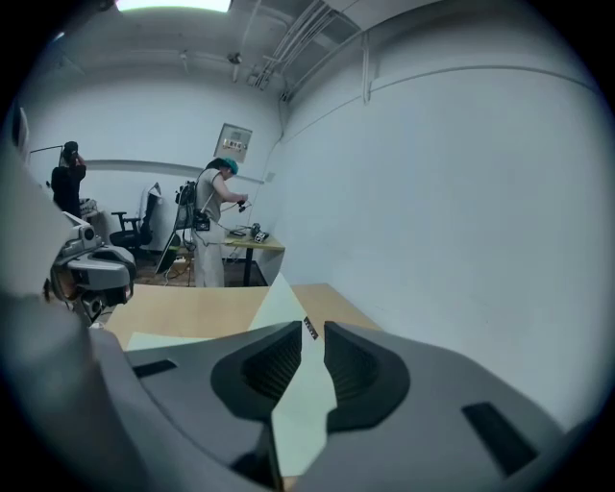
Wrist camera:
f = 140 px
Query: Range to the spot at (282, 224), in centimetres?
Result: It's 170.5 centimetres away.
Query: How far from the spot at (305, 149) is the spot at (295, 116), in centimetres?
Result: Roughly 99.9 centimetres in a straight line.
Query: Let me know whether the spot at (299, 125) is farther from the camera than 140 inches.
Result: No.
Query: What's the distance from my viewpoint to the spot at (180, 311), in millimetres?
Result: It's roughly 377 millimetres from the lens.
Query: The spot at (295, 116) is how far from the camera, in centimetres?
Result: It's 174.9 centimetres away.
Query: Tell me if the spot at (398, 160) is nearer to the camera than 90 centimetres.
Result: Yes.
